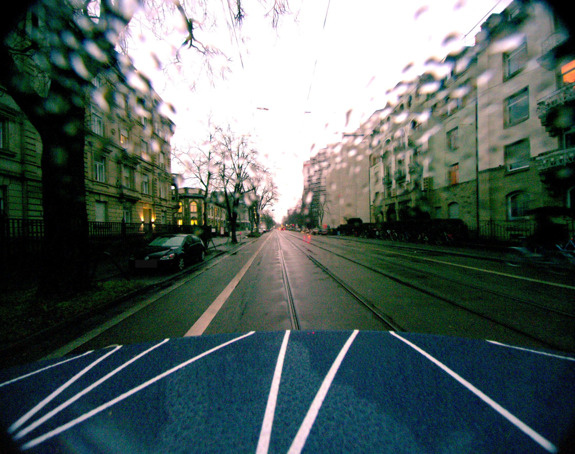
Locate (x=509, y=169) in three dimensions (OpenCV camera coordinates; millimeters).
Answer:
(16631, -4496, 15237)

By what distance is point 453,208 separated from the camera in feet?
65.4

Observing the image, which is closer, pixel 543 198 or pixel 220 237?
pixel 543 198

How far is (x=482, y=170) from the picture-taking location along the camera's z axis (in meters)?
16.7

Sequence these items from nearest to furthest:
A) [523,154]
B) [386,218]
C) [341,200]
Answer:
[523,154] → [386,218] → [341,200]

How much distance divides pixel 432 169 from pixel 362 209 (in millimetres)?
21312

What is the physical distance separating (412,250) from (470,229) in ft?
31.2

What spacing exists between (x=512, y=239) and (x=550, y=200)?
141 inches

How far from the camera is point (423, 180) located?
23.1 m

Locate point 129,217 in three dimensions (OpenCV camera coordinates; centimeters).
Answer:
(-1617, -119, 2051)

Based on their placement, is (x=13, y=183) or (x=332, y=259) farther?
(x=13, y=183)

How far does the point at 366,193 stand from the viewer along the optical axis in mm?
42828

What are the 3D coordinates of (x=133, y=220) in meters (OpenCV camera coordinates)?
(-15.93, -0.87, 20.74)

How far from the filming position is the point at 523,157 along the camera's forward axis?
14309 millimetres

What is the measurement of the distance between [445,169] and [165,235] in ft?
88.5

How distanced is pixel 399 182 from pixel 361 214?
1600cm

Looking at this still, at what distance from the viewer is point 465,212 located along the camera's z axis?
60.6 feet

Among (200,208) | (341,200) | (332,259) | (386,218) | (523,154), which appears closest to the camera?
(332,259)

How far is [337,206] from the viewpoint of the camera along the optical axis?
64923 millimetres

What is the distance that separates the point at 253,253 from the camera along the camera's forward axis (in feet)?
44.0

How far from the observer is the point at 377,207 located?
1195 inches

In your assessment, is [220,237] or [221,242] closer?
[221,242]

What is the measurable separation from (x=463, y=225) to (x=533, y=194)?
13.6ft
